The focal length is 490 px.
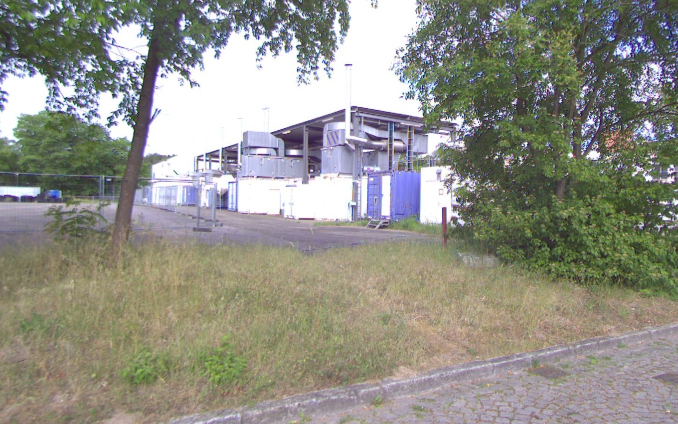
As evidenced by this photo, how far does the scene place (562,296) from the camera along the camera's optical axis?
635 centimetres

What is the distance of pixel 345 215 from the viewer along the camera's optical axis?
31161 millimetres

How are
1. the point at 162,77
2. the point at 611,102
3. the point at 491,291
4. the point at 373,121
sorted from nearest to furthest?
1. the point at 491,291
2. the point at 162,77
3. the point at 611,102
4. the point at 373,121

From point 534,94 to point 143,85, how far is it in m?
6.72

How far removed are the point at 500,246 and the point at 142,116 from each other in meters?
5.63

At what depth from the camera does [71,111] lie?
7.94 metres

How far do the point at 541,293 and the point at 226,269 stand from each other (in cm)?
427

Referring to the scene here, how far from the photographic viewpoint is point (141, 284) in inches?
231

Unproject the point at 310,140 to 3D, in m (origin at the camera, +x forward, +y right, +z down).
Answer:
(46.24, -2.61, -6.50)

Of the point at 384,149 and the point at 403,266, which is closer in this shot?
the point at 403,266

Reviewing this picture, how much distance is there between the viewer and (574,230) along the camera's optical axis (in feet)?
22.7

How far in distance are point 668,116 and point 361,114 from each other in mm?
23562

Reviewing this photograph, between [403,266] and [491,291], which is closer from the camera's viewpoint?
[491,291]

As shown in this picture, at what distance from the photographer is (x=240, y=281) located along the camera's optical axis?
6426 mm

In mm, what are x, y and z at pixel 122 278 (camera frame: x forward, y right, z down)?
(6251, -2678, 781)

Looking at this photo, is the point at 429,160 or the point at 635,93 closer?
the point at 635,93

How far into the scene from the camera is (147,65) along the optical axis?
6.71m

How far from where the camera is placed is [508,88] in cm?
750

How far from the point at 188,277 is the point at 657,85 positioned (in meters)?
8.02

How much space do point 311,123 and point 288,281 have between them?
33308mm

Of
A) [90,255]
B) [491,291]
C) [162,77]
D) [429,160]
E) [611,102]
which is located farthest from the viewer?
[429,160]

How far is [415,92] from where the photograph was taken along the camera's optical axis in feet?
23.9

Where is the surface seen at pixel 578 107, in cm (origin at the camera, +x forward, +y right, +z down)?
(994, 499, -209)
